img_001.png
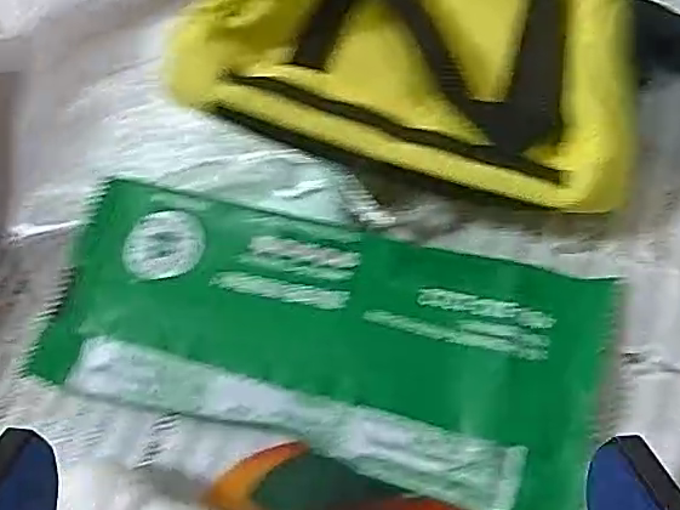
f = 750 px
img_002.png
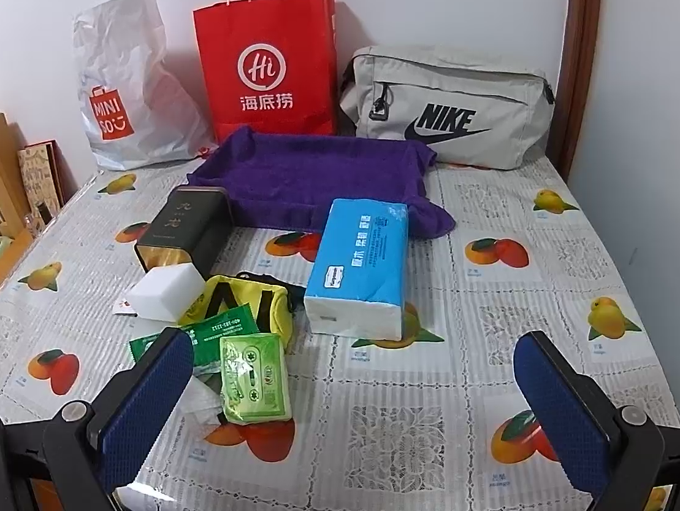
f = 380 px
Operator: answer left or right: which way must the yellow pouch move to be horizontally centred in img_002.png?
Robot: Right.
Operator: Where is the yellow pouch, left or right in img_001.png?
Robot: Right.
